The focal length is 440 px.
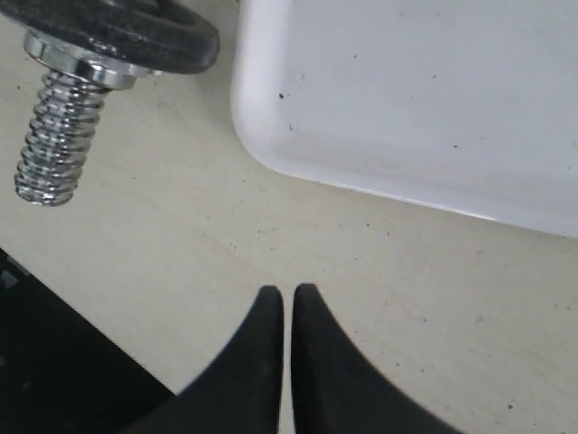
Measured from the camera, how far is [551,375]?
0.17m

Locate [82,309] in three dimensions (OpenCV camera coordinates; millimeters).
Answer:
(-115, 63, 253)

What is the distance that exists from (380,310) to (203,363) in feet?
0.32

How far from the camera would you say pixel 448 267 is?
0.18m

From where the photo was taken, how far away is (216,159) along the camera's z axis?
0.21 meters

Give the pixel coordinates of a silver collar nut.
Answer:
(80, 61)

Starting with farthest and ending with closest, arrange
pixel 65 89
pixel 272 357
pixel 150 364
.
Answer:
pixel 150 364
pixel 65 89
pixel 272 357

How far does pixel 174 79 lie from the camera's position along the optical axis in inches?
8.40

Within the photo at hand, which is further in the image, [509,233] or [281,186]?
[281,186]

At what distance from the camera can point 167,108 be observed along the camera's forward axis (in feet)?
0.71

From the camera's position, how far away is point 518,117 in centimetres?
16.1

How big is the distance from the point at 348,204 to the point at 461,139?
0.167ft

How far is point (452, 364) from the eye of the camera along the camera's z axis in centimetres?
18.1

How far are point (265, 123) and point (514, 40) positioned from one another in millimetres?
100

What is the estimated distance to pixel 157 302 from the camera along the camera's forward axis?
0.762 feet

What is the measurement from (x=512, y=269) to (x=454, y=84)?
73 millimetres

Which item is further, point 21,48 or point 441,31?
point 21,48

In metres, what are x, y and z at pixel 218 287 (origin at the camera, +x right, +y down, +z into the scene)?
(-0.034, 0.043, 0.218)
